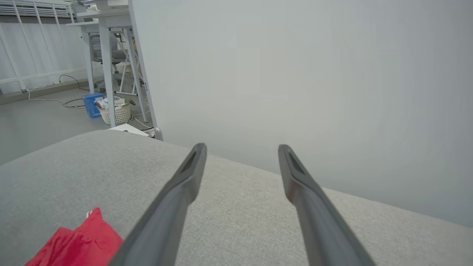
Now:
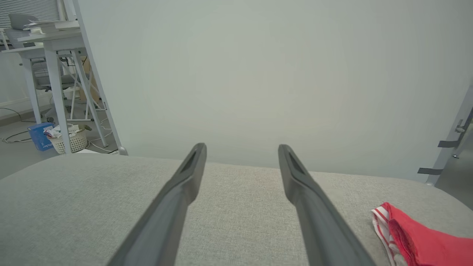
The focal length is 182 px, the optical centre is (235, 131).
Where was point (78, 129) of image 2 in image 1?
[124, 103]
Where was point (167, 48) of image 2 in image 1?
[209, 33]
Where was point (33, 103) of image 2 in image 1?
[88, 74]
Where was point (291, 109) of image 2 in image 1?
[340, 117]
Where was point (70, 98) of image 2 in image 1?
[121, 71]
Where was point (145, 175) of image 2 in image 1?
[170, 168]
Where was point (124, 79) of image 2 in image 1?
[165, 63]
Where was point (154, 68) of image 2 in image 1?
[194, 54]
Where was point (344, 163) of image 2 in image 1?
[394, 191]
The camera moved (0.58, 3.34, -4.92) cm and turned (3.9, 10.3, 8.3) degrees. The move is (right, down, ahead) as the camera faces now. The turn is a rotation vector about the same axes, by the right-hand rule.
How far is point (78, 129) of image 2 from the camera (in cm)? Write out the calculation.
In image 1: (124, 103)
Lens distortion: small
Corrected for the turn = (124, 103) rotated by (-3.9, -10.3, -8.3) degrees = (71, 134)
Parallax in x = 71 - 78 = -7 px, too small to triangulate
Depth by eye ≈ 141.8 cm
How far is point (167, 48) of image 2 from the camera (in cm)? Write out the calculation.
In image 1: (209, 33)
Lens distortion: small
Corrected for the turn = (209, 33) rotated by (-3.9, -10.3, -8.3) degrees = (162, 51)
Parallax in x = 162 - 167 = -5 px, too small to triangulate
Depth by eye ≈ 59.7 cm
